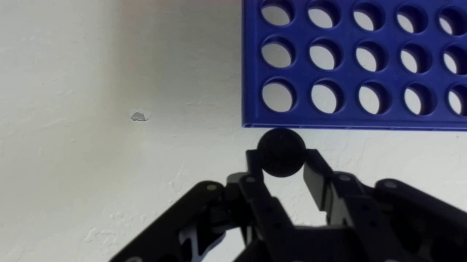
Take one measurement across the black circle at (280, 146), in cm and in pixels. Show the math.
Physical span: about 3.1 cm
Opposite edges: (275, 128), (289, 176)
Span in pixels = sqrt((289 - 275)^2 + (176 - 128)^2) = 50 px
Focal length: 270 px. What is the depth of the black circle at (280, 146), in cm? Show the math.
Distance = focal length * physical span / span in pixels = 270 * 3.1 / 50 = 16.7 cm
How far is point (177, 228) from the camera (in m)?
0.094
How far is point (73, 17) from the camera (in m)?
0.244
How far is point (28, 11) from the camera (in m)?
0.234
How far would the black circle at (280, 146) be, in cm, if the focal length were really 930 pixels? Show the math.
Distance = focal length * physical span / span in pixels = 930 * 3.1 / 50 = 57.7 cm
